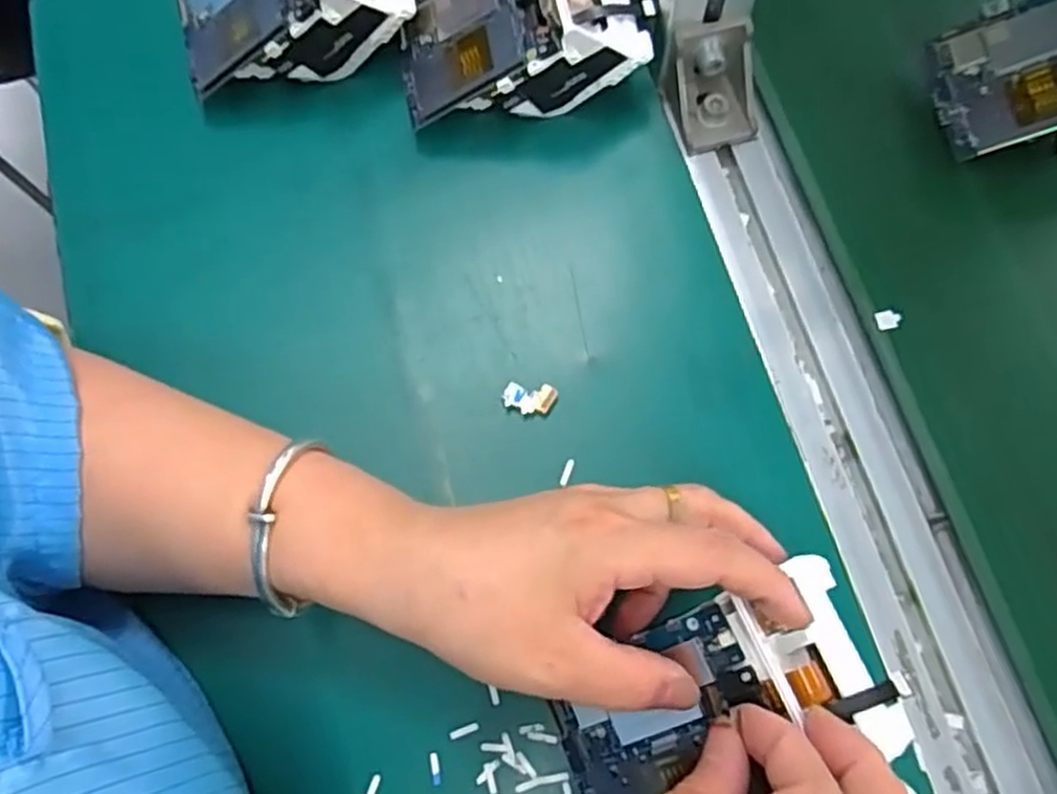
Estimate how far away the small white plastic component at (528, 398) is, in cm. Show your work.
Edges: (501, 398), (556, 401)
Actual span ≈ 2.4 cm
Apparent span = √((556 − 501)² + (401 − 398)²) = 55 px
Focal length ≈ 780 px
Distance = focal length × actual span ÷ apparent span = 780 × 2.4 ÷ 55 = 34.0 cm
